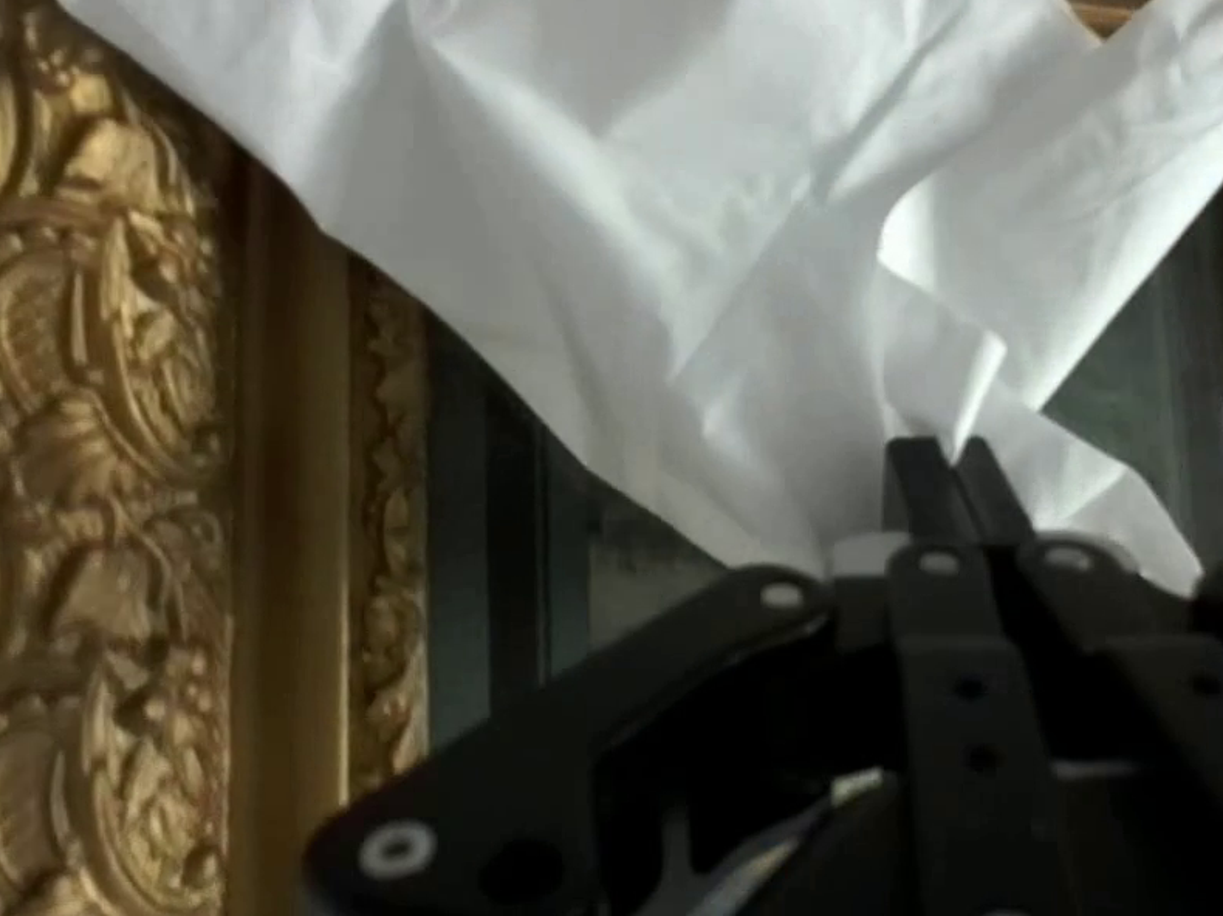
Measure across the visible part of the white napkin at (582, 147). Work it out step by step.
Real size ≈ 14.5 cm
Opposite edges: (146, 67), (1162, 255)
Size in pixels = √((1162 − 146)² + (255 − 67)²) = 1033 px
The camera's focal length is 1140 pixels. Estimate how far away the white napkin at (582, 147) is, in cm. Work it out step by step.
Depth = focal length × real size ÷ size in pixels = 1140 × 14.5 ÷ 1033 = 16.0 cm
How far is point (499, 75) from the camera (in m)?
0.156
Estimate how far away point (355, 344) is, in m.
0.191
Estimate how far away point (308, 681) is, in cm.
18.2
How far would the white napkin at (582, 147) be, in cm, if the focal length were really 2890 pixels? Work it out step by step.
Depth = focal length × real size ÷ size in pixels = 2890 × 14.5 ÷ 1033 = 40.6 cm
